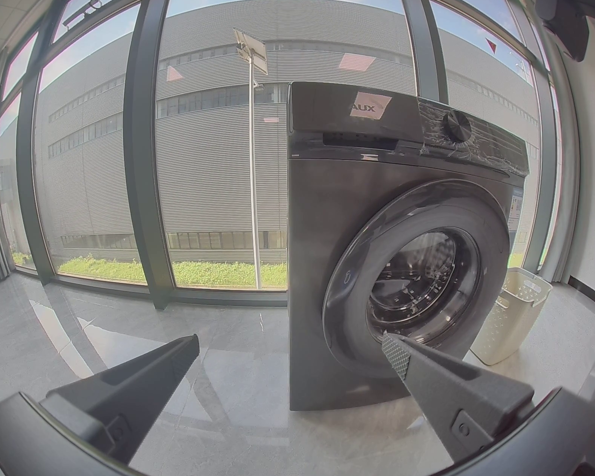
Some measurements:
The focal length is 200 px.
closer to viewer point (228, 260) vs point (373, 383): Point (373, 383).
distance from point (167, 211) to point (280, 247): 25.5 inches.
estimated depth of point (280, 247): 40.0 inches.
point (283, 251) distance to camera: 40.3 inches.
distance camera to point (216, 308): 39.7 inches.
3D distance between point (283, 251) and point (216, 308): 19.7 inches.
